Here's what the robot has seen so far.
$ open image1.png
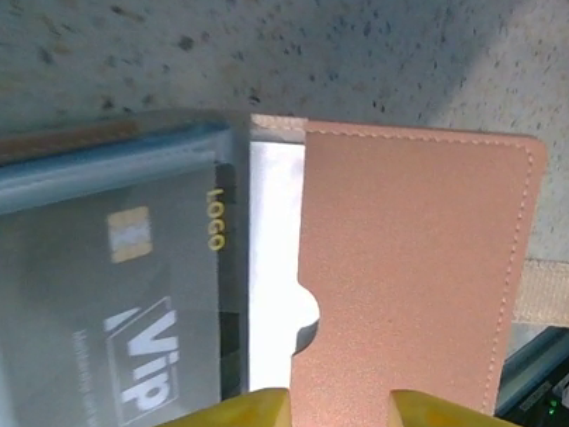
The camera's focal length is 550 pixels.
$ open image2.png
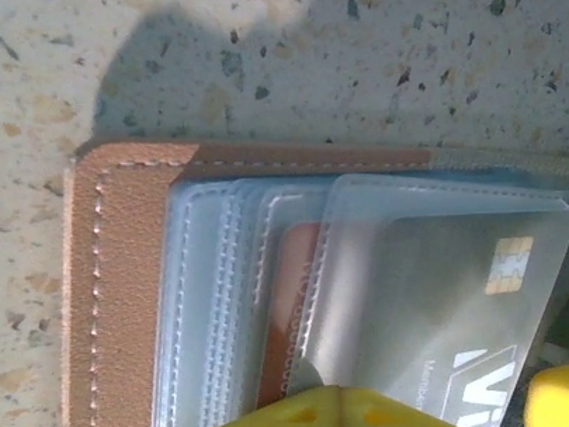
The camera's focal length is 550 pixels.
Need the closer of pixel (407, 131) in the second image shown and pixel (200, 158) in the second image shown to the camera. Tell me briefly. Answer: Should be pixel (200, 158) in the second image shown.
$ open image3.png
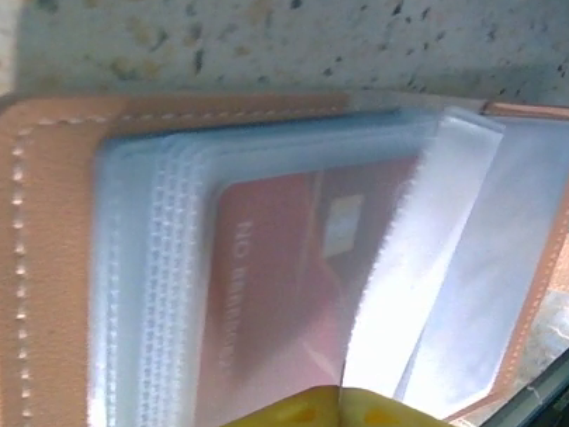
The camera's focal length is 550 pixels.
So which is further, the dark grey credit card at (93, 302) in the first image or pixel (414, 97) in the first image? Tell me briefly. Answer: Looks like pixel (414, 97) in the first image.
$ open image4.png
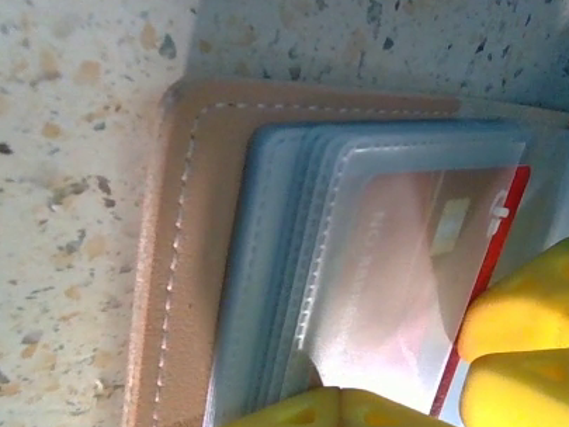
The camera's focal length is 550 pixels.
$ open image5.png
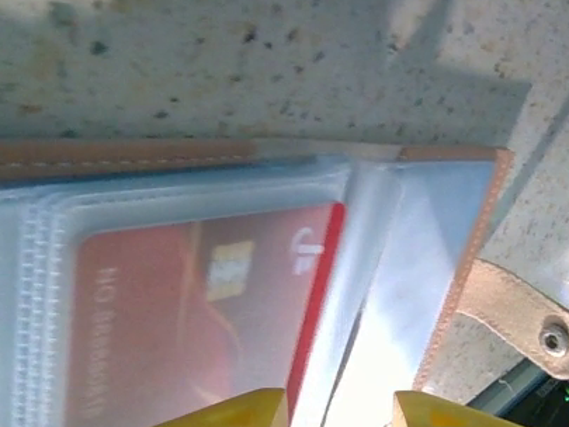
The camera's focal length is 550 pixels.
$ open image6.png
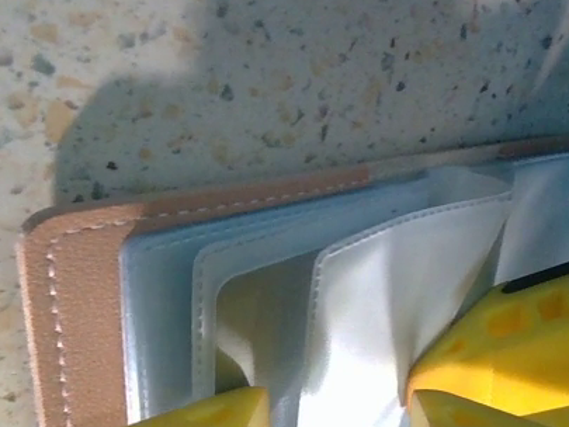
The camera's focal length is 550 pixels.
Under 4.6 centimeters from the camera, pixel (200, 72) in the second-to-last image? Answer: No
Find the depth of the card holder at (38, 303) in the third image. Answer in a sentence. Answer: The depth is 7.2 centimeters.
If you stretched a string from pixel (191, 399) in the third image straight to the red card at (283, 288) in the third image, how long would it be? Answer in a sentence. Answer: That's roughly 2.3 centimeters.
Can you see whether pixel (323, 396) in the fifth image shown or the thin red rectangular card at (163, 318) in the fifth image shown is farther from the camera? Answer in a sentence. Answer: It would be pixel (323, 396) in the fifth image shown.
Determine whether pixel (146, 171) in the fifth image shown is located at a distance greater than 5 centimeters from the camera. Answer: Yes
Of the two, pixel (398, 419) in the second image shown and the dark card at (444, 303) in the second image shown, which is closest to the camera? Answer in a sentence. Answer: Pixel (398, 419) in the second image shown is closest.
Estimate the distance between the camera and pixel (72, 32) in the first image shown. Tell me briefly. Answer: Around 11.2 centimeters.
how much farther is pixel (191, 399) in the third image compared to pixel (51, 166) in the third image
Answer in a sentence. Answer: I'd say 2.2 centimeters.
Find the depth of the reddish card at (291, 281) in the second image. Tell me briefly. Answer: Maybe 8.3 centimeters.
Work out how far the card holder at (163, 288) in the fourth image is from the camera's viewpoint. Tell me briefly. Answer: 7.5 centimeters.
